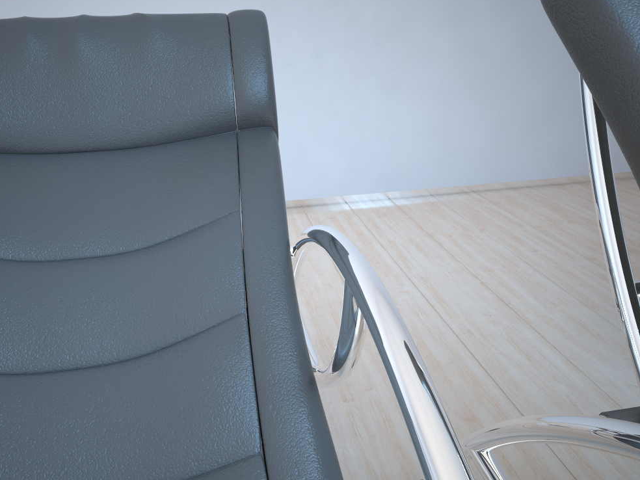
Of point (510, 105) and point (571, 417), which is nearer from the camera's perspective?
point (571, 417)

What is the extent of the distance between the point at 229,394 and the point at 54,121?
650 mm

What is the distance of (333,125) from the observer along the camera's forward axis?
3.05 meters

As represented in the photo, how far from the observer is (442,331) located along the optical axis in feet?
5.97

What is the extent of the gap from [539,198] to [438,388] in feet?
6.42

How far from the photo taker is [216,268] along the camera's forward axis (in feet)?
2.93

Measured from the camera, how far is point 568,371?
159cm

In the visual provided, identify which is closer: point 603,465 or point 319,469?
point 319,469

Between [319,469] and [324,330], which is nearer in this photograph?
[319,469]

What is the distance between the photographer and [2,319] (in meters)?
0.85

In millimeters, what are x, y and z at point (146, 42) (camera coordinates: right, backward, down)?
(-338, -1125, -385)

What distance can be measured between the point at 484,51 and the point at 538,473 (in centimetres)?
240

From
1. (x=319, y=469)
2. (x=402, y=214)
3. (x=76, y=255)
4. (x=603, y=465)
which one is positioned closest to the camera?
(x=319, y=469)

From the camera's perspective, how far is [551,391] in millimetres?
1507

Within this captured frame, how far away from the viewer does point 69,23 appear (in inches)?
44.2

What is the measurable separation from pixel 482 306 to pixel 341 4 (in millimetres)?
1711

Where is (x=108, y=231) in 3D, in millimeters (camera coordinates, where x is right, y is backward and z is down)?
(-357, -970, -15)

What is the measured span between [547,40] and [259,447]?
3022mm

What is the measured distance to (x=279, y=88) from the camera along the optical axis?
9.64 feet

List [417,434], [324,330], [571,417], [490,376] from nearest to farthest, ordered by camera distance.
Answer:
1. [417,434]
2. [571,417]
3. [490,376]
4. [324,330]

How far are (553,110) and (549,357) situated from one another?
2.03m

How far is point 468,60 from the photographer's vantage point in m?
3.07

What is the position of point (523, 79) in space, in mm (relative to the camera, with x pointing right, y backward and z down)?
(1115, -3158, -880)
